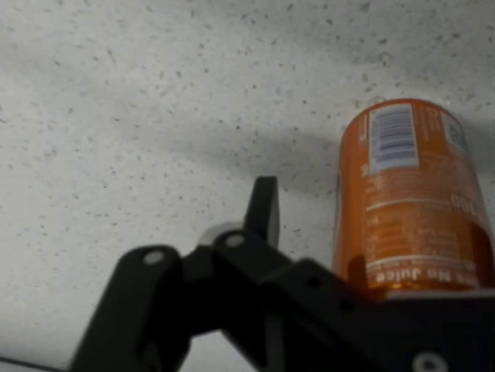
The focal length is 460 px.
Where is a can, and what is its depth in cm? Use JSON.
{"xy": [413, 243], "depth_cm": 14.1}
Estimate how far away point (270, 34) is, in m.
0.187
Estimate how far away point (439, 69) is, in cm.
19.0
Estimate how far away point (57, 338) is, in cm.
36.1
